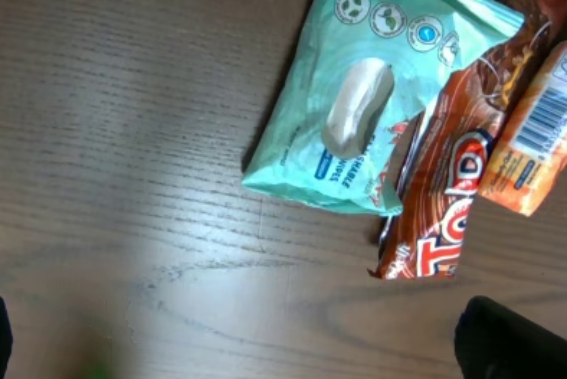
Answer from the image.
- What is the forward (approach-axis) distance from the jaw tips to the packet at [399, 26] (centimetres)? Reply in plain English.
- Moving straight along its axis, the tool tip reaches the level of the packet at [399, 26] after 11.2 centimetres.
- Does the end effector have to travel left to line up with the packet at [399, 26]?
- no
